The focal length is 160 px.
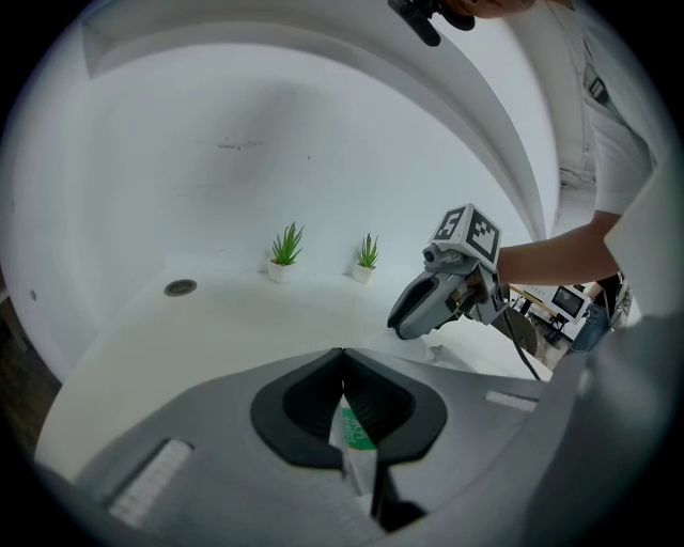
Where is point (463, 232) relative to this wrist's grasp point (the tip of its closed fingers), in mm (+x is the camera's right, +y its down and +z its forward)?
(134, -99, 51)

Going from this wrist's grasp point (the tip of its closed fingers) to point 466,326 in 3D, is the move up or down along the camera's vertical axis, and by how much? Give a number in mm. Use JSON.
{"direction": "down", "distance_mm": 90}

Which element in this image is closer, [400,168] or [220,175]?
[220,175]

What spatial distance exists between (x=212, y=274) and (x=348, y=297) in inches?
12.86

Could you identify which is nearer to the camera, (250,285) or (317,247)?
(250,285)

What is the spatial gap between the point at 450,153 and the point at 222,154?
706 millimetres

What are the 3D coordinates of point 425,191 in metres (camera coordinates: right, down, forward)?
(0.279, -0.264, 0.472)

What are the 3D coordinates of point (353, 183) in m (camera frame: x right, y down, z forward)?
(0.029, -0.224, 0.382)

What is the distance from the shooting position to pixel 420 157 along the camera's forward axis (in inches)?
16.42

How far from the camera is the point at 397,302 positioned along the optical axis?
0.794 ft

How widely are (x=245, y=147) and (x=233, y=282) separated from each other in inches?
11.60

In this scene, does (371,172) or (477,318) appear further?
(371,172)

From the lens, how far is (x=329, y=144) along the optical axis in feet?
1.06

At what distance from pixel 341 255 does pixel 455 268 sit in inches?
12.11

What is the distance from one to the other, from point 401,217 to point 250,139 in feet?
1.48

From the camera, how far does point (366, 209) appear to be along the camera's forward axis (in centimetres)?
42.2

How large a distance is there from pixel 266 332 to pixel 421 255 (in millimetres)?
563

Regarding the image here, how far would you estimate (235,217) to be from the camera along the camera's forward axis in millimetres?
315

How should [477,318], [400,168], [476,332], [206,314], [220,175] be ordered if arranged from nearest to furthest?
[477,318]
[206,314]
[220,175]
[476,332]
[400,168]

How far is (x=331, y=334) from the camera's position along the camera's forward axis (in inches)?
9.66

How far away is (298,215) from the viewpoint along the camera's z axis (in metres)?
0.37

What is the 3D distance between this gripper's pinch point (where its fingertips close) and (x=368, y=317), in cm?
20.7

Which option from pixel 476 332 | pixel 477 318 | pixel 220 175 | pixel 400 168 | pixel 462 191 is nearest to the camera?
pixel 477 318

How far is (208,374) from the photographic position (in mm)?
131

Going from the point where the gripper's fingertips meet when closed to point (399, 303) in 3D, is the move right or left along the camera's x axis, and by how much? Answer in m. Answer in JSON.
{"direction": "right", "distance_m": 0.078}

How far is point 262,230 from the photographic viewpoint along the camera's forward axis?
13.68 inches

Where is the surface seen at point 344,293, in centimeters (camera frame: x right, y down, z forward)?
(0.6, 5.3, 37.5)
